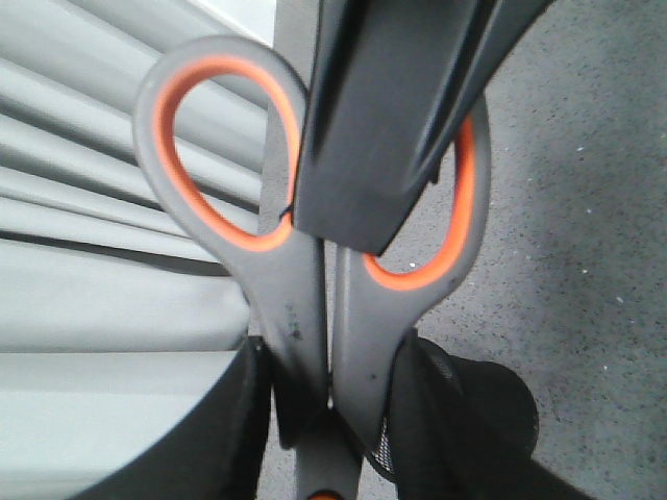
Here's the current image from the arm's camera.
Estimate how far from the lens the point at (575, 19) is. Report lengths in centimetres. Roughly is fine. about 43cm
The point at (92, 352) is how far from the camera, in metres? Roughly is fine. about 0.54m
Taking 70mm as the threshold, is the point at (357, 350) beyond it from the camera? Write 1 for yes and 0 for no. 1
